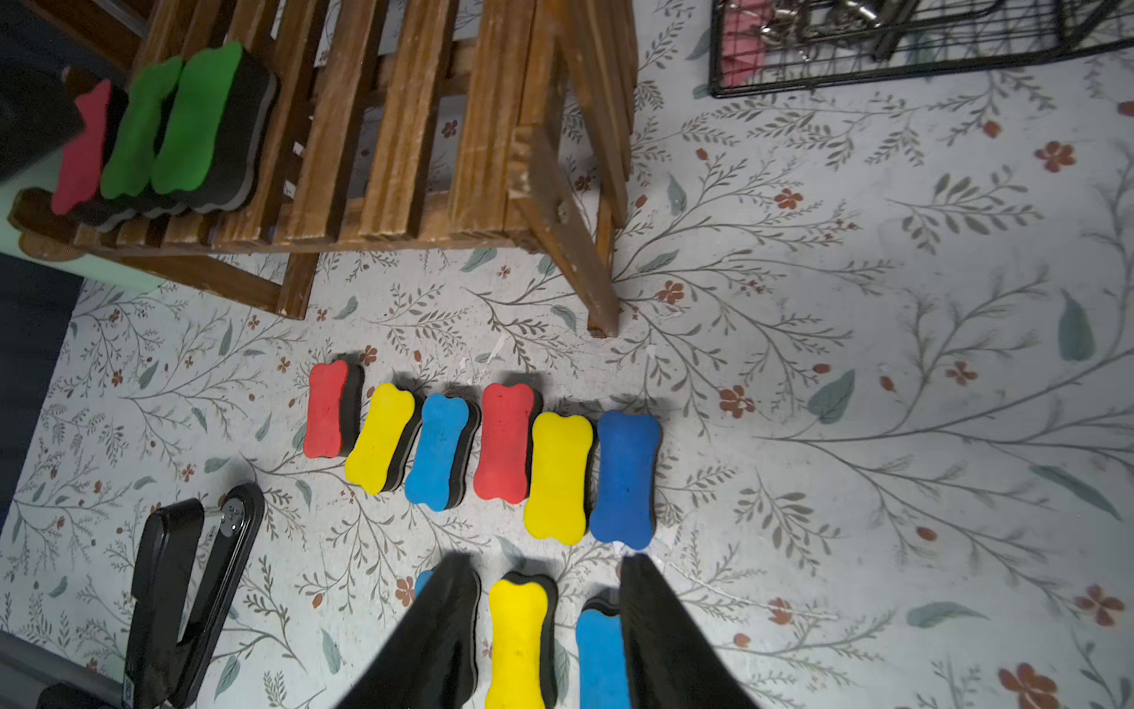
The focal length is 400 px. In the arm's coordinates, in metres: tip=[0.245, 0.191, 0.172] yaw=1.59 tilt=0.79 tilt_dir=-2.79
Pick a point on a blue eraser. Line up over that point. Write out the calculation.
Blue eraser: pixel (620, 518)
Going straight down, the gripper lands at: (631, 513)
Gap right in the picture ≈ -0.006 m
Gap up in the picture ≈ -0.003 m
Picture right, in the arm's axes = (cos(yaw), sin(yaw)) = (cos(1.59), sin(1.59)) = (-0.019, 1.000)
Picture up, in the arm's axes = (-sin(yaw), cos(yaw)) = (-1.000, -0.019)
Move = gap right × picture right + gap up × picture up = -0.006 × (-0.019, 1.000) + (-0.003) × (-1.000, -0.019) = (0.003, -0.006) m
New position = tip + move = (0.245, 0.191) + (0.003, -0.006) = (0.248, 0.185) m
Distance to move = √(0.003² + (-0.006)²) = 0.007 m
Lined up before moving (within 0.02 m)? 0.007 < 0.02, so yes
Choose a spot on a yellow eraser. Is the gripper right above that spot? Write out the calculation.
Yellow eraser: pixel (561, 436)
Going straight down, the gripper lands at: (631, 513)
Gap right in the picture ≈ -0.041 m
Gap up in the picture ≈ 0.041 m
Picture right, in the arm's axes = (cos(yaw), sin(yaw)) = (cos(1.59), sin(1.59)) = (-0.019, 1.000)
Picture up, in the arm's axes = (-sin(yaw), cos(yaw)) = (-1.000, -0.019)
Move = gap right × picture right + gap up × picture up = -0.041 × (-0.019, 1.000) + 0.041 × (-1.000, -0.019) = (-0.040, -0.042) m
New position = tip + move = (0.245, 0.191) + (-0.040, -0.042) = (0.205, 0.149) m
Distance to move = √((-0.040)² + (-0.042)²) = 0.058 m
Lined up (within 0.02 m)? 0.058 ≥ 0.02, so no
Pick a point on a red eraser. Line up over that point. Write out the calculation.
Red eraser: pixel (510, 405)
Going straight down, the gripper lands at: (631, 513)
Gap right in the picture ≈ -0.076 m
Gap up in the picture ≈ 0.060 m
Picture right, in the arm's axes = (cos(yaw), sin(yaw)) = (cos(1.59), sin(1.59)) = (-0.019, 1.000)
Picture up, in the arm's axes = (-sin(yaw), cos(yaw)) = (-1.000, -0.019)
Move = gap right × picture right + gap up × picture up = -0.076 × (-0.019, 1.000) + 0.060 × (-1.000, -0.019) = (-0.059, -0.077) m
New position = tip + move = (0.245, 0.191) + (-0.059, -0.077) = (0.186, 0.114) m
Distance to move = √((-0.059)² + (-0.077)²) = 0.097 m
Lined up before moving (within 0.02 m)? 0.097 ≥ 0.02, so no
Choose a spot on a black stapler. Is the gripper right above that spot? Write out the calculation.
Black stapler: pixel (167, 660)
Going straight down, the gripper lands at: (631, 513)
Gap right in the picture ≈ -0.345 m
Gap up in the picture ≈ -0.108 m
Picture right, in the arm's axes = (cos(yaw), sin(yaw)) = (cos(1.59), sin(1.59)) = (-0.019, 1.000)
Picture up, in the arm's axes = (-sin(yaw), cos(yaw)) = (-1.000, -0.019)
Move = gap right × picture right + gap up × picture up = -0.345 × (-0.019, 1.000) + (-0.108) × (-1.000, -0.019) = (0.115, -0.343) m
New position = tip + move = (0.245, 0.191) + (0.115, -0.343) = (0.360, -0.152) m
Distance to move = √(0.115² + (-0.343)²) = 0.362 m
Lined up (within 0.02 m)? 0.362 ≥ 0.02, so no
